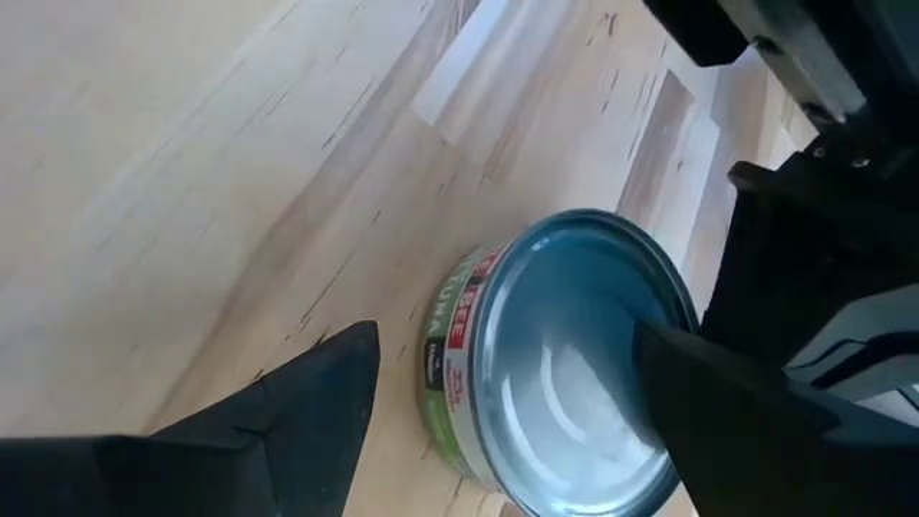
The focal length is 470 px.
Check whether the end effector's approach axis comes within 3 cm of the short round silver-lidded tuna tin at pixel [569, 365].
A: No
B: Yes
Answer:
B: Yes
remaining fingertip advance to the short round silver-lidded tuna tin at pixel [569, 365]?
Answer:
0.6 cm
